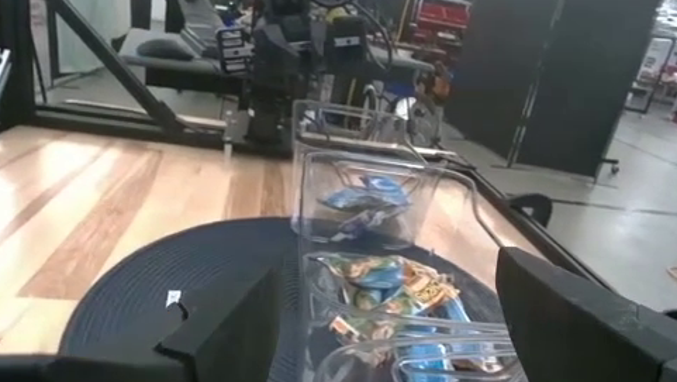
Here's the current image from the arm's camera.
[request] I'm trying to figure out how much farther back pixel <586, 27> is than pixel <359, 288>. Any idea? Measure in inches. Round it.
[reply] 135 inches behind.
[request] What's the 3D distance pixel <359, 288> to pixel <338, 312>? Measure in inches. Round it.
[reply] 1 inch or so.
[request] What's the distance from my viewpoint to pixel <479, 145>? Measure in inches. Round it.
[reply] 184 inches, roughly.
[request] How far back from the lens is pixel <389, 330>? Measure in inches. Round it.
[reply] About 13 inches from the camera.
